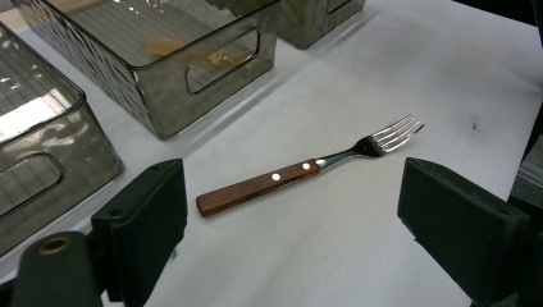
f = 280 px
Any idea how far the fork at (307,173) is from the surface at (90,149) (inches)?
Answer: roughly 6.1 in
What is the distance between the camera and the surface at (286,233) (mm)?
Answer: roughly 200 mm
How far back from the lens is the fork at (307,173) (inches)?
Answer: roughly 8.7 in
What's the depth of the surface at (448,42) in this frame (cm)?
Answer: roughly 36.5 cm
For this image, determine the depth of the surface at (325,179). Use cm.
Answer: roughly 22.8 cm
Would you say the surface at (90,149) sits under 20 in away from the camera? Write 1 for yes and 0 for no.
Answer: 1
